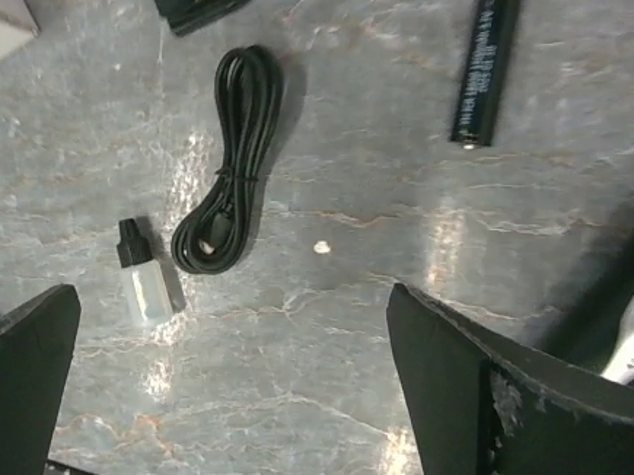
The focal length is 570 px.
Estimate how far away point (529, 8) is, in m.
0.244
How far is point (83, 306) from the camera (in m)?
0.304
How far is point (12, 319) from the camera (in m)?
0.115
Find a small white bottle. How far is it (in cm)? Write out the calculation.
Pixel: (143, 277)
Edges: (124, 220), (155, 323)
Size in the image = sqrt((155 - 124)^2 + (323 - 220)^2) = 108 px
Real size: about 5.3 cm
Depth = focal length * real size / size in the image = 570 * 5.3 / 108 = 28.0 cm
